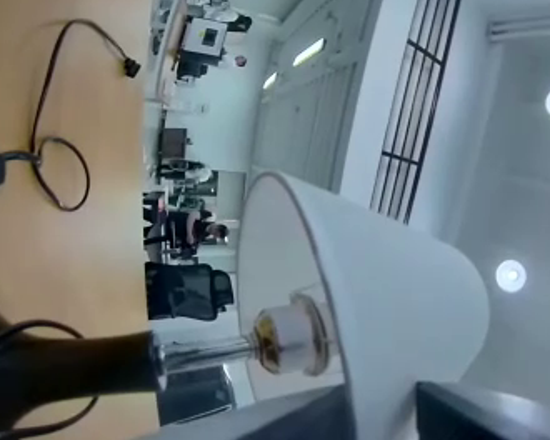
<question>From the camera, how far is pixel 395,160? [m] Tell me briefly.</question>
<answer>That's 3.01 m.</answer>
<question>Pixel 260,129 — depth? [m] Tell me briefly.</question>
<answer>I'd say 6.41 m.</answer>
<question>I'd like the distance from the camera to pixel 535,299. [m] Tell me briefly.</question>
<answer>About 2.17 m.</answer>
<question>Find which of pixel 544,360 and pixel 530,94 lies farther from the camera. Tell me briefly.</question>
<answer>My answer is pixel 530,94.</answer>
<question>the depth at pixel 334,149? [m] Tell me briefly.</question>
<answer>Its depth is about 3.27 m.</answer>
